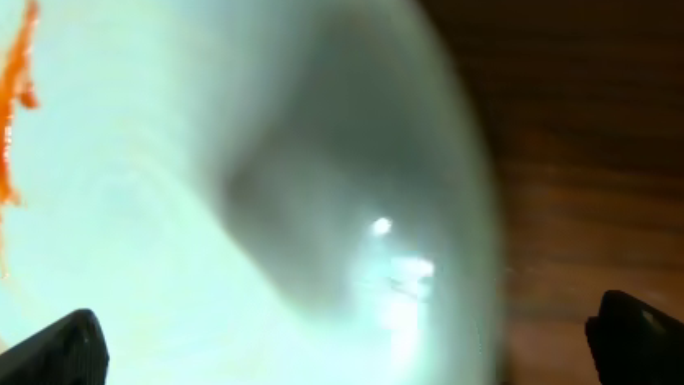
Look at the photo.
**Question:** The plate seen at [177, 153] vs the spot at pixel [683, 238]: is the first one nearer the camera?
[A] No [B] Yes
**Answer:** A

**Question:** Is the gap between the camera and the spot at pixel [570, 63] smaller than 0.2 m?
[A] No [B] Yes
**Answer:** B

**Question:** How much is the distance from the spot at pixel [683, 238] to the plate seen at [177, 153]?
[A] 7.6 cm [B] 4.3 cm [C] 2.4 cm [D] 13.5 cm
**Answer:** D

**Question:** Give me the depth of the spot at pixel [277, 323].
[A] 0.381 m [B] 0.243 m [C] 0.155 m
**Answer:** C

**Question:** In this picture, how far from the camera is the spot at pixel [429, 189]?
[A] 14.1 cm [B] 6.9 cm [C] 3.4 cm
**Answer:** A

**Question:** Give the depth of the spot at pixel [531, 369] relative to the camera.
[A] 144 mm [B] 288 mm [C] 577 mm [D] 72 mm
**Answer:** A

